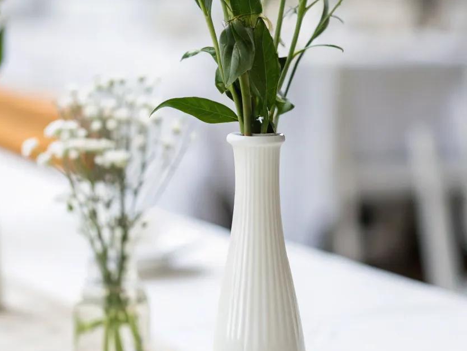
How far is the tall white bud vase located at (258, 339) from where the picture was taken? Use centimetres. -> 98.7
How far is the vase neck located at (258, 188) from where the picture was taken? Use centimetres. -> 99.5
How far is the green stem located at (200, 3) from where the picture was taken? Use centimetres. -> 97.9
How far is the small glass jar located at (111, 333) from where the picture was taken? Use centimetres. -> 119.9
